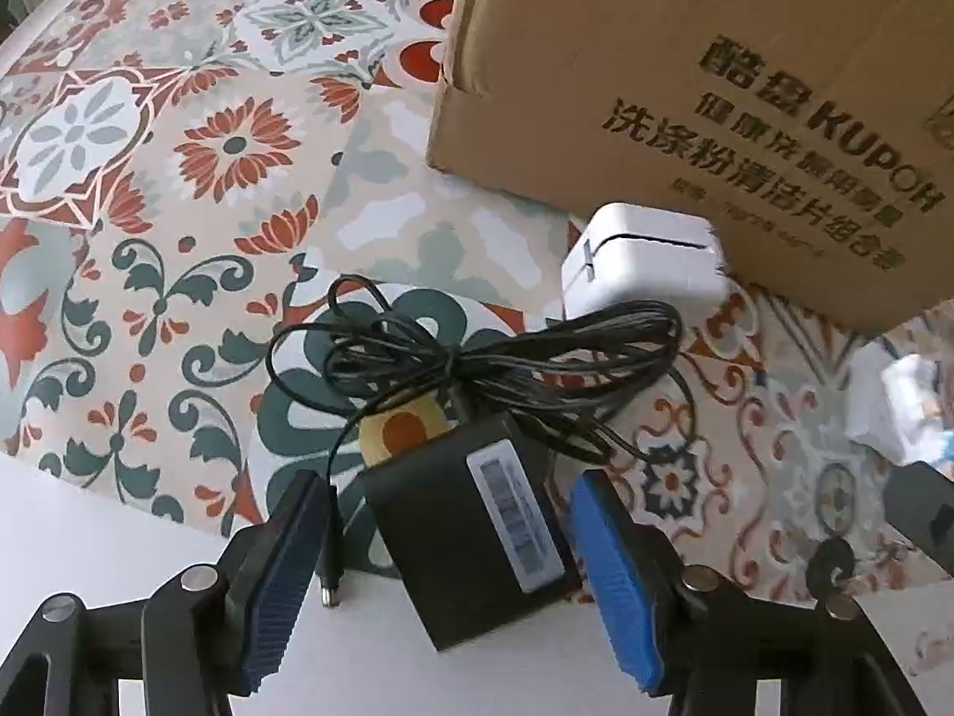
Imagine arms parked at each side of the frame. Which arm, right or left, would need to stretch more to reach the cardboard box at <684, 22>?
left
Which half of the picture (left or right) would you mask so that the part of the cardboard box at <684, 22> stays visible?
left
